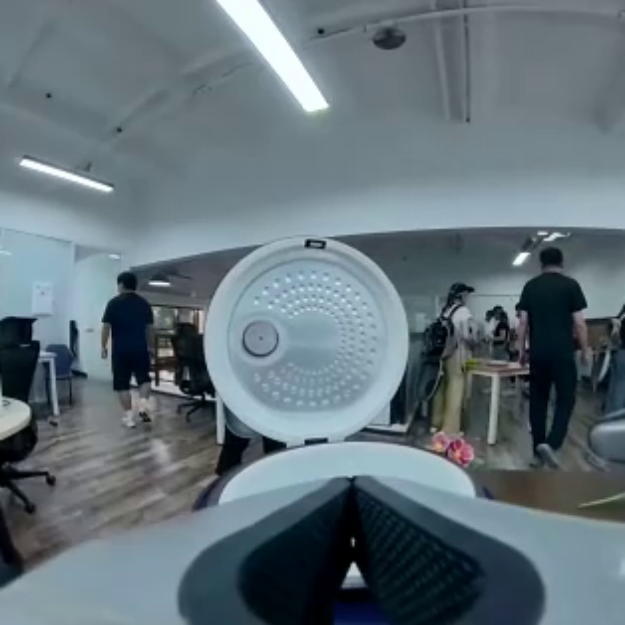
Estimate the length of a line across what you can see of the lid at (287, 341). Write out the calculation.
Physical span ≈ 26.6 cm
Edge pixels: (205, 349), (407, 331)
Span in the image = √((407 - 205)² + (349 - 331)²) = 203 px
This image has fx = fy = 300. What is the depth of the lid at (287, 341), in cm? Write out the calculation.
Distance from the camera = focal length × physical span / span in the image = 300 × 26.6 / 203 = 39.3 cm
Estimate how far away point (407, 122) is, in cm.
291.7
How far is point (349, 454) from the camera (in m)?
0.337
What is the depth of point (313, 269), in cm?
39.0
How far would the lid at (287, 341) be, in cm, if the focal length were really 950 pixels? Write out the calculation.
Distance from the camera = focal length × physical span / span in the image = 950 × 26.6 / 203 = 124.5 cm
